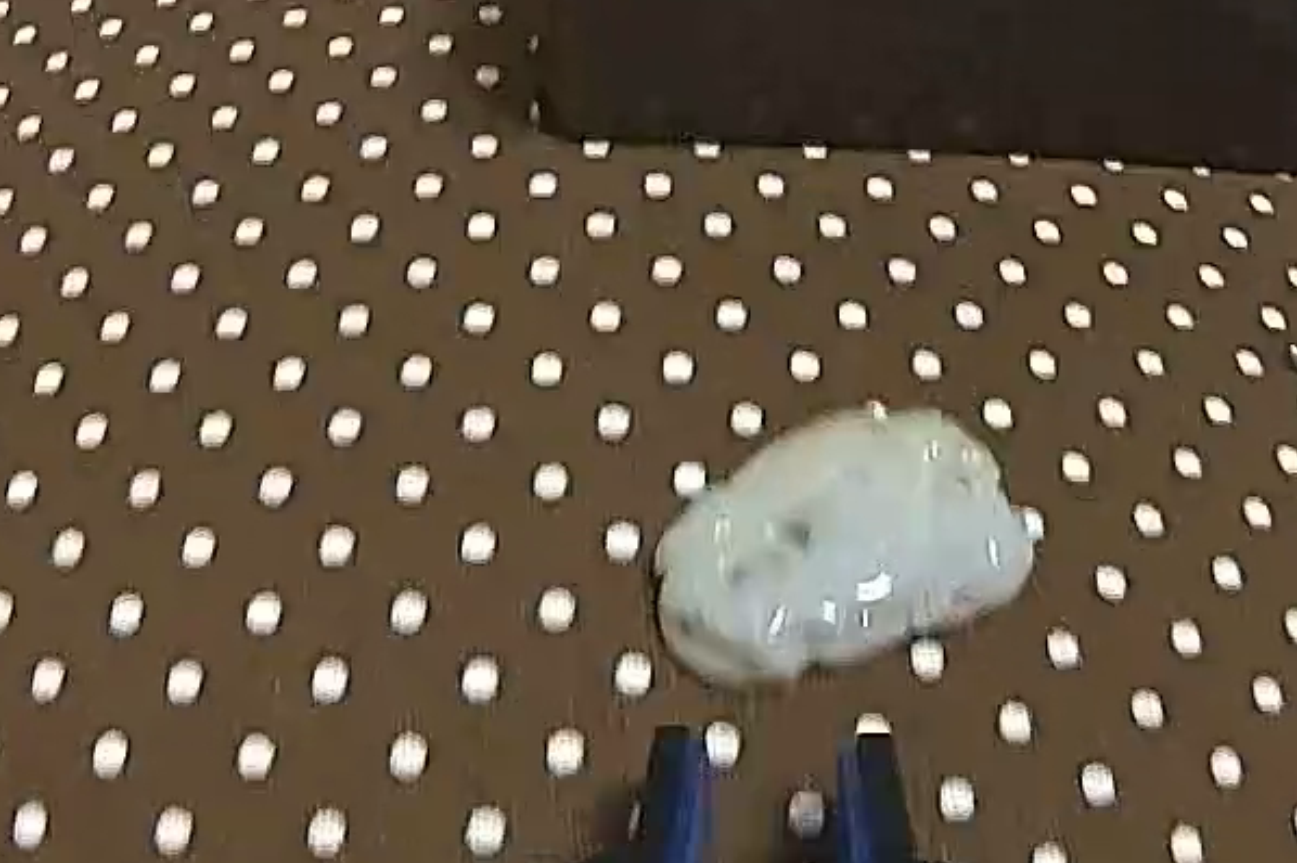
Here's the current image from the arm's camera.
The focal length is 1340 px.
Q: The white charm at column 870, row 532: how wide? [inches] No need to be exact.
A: 1 inch.
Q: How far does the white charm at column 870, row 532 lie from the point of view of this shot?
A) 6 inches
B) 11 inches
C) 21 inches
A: A) 6 inches
